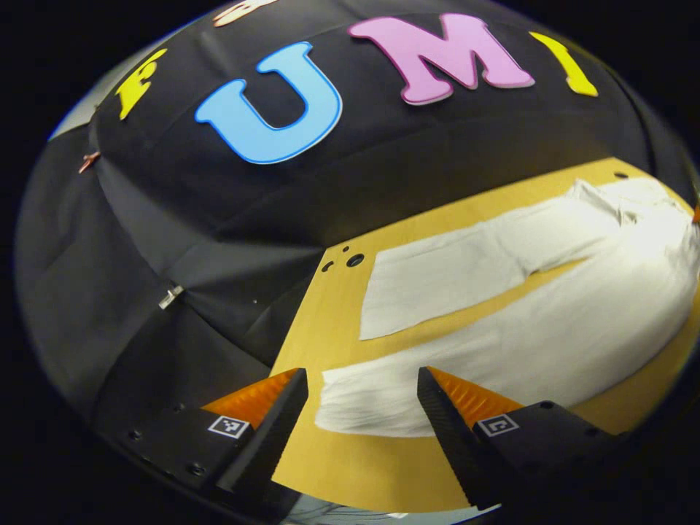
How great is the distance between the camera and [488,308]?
0.938 feet

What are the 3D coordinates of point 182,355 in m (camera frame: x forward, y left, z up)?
(0.520, 0.513, -0.314)

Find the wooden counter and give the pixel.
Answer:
[362,467]

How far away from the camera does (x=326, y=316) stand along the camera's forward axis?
0.479m

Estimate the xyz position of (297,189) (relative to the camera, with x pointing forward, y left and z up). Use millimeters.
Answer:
(553, 133, 207)

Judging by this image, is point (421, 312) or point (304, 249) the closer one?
point (421, 312)

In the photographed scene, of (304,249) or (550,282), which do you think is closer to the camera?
(550,282)

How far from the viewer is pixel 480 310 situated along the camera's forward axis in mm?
292

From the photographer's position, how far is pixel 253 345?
2.337ft

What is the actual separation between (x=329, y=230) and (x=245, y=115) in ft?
1.442

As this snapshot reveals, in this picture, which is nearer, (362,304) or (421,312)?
(421,312)

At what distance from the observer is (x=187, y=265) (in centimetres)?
62.6

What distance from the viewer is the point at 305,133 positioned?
0.416m

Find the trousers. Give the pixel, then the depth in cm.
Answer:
(552,313), 20.7 cm

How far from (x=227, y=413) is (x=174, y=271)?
0.748 metres

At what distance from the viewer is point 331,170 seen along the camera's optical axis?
0.507 meters

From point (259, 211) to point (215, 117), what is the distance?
32.5 cm

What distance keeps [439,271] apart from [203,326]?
71.2 cm

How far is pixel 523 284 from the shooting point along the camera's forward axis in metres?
0.281
